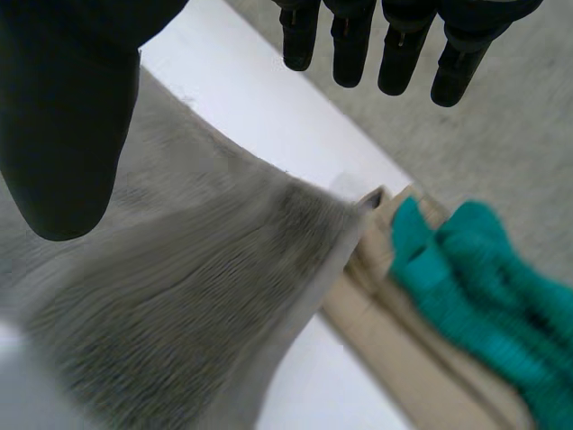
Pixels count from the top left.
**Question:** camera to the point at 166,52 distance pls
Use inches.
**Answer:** It's about 15 inches away.

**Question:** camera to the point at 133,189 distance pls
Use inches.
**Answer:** That's 9 inches.

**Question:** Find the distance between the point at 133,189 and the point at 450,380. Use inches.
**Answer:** Around 10 inches.

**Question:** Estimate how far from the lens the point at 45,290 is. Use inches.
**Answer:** About 6 inches from the camera.

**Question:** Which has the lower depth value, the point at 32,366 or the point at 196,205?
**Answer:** The point at 32,366 is the nearer one.

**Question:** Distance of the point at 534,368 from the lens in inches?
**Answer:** Approximately 9 inches.

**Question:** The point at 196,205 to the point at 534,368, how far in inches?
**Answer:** Roughly 9 inches in a straight line.

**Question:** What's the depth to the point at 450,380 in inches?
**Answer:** The point at 450,380 sits about 9 inches away.

